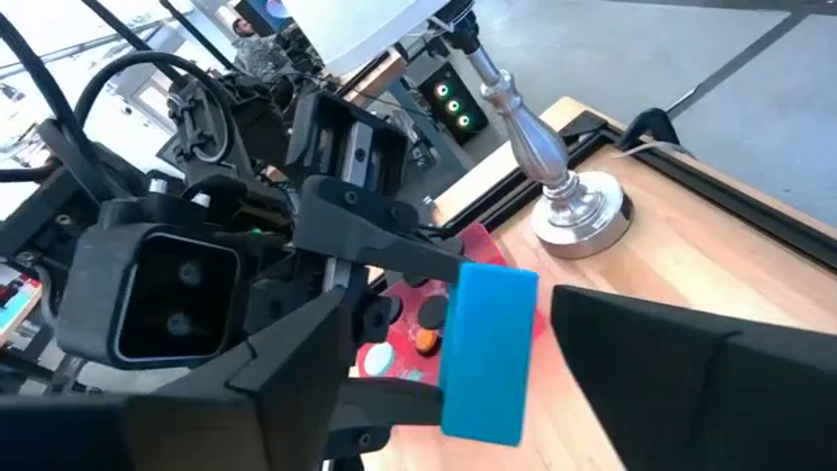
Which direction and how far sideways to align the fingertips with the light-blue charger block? Best guess: 0.008 m to the right.
